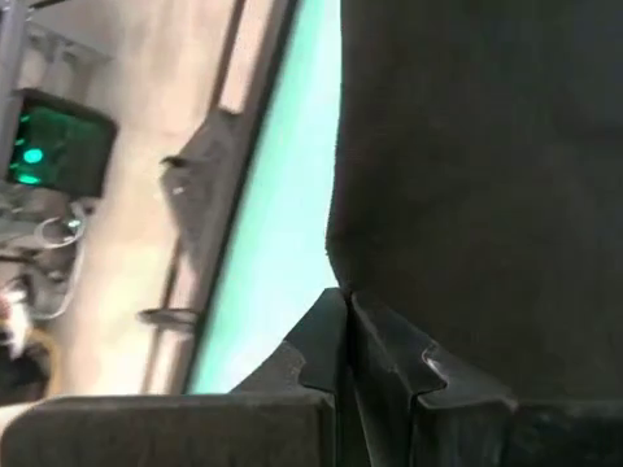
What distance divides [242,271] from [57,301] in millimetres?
2511

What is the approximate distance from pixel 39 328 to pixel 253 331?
269.4cm

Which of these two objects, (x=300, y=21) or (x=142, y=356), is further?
(x=142, y=356)

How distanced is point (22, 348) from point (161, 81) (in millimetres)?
1710

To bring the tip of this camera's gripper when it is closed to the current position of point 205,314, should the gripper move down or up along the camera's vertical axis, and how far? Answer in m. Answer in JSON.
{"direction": "down", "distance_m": 0.057}

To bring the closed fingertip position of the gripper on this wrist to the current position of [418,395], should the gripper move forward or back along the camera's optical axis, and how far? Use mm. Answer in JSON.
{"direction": "back", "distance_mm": 51}

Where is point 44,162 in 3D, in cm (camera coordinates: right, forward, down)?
(-132.5, 205.9, -35.1)

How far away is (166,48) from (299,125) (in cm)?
192.3

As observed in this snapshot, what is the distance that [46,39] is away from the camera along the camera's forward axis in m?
2.36

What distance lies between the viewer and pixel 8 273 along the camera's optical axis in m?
2.41

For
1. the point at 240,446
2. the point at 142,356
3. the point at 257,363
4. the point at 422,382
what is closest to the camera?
the point at 240,446

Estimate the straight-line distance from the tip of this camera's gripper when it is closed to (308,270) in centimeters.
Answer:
21.9

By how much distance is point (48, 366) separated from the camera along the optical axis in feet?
7.90

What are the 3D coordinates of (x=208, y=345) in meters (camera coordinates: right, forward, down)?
(-0.097, 0.390, 0.105)

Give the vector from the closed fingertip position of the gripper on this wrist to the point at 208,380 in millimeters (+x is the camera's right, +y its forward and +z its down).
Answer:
(-104, 274, 116)

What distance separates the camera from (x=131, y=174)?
2.06 meters

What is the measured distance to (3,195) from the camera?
208.8 cm

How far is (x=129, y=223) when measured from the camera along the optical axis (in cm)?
203.2

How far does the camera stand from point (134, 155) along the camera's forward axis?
81.25 inches

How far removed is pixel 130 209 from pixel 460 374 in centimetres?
217.5

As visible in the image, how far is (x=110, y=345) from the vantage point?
202.6 cm

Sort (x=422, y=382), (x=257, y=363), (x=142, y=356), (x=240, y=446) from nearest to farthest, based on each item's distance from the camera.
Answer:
(x=240, y=446) → (x=422, y=382) → (x=257, y=363) → (x=142, y=356)

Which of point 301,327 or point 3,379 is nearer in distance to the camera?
point 301,327

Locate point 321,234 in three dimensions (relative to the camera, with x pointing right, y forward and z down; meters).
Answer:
(0.007, 0.323, 0.001)

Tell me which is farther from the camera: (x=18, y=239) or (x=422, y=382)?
(x=18, y=239)

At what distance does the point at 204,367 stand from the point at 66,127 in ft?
6.97

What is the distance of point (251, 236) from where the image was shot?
37.4cm
